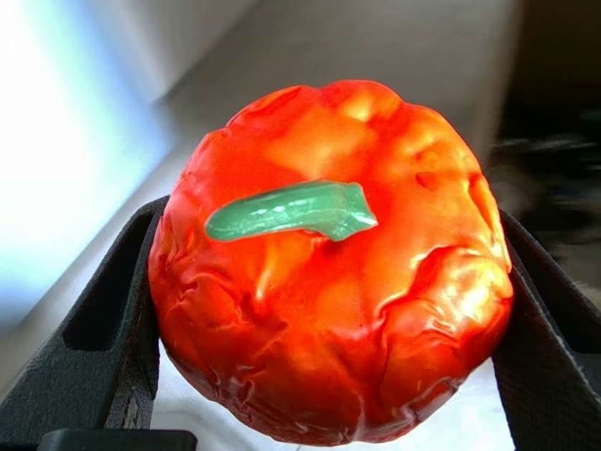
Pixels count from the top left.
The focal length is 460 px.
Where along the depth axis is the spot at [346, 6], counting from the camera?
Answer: 145.5 cm from the camera.
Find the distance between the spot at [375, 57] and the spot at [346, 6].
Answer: Best guess: 23.3 cm.
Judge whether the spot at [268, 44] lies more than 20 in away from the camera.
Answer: Yes.
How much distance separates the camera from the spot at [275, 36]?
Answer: I'd say 141.6 cm.
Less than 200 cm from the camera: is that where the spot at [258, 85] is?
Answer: Yes.
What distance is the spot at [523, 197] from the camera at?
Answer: It's about 108.6 cm away.
